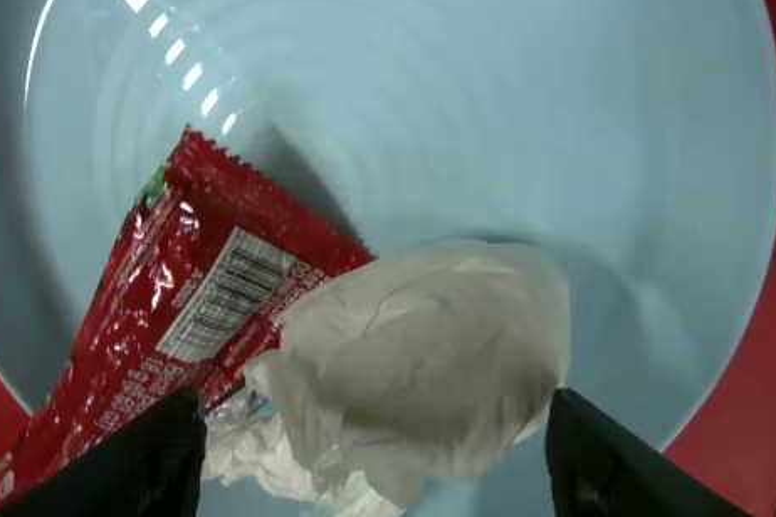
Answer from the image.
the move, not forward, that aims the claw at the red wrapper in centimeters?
left 3.2; up 1.6
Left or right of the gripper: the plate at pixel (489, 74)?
right
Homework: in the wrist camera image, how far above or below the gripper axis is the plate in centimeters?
up 5.0
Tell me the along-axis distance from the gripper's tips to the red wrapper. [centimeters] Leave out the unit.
3.0
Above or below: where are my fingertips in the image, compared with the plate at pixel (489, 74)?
below
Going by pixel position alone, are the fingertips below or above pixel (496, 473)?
above
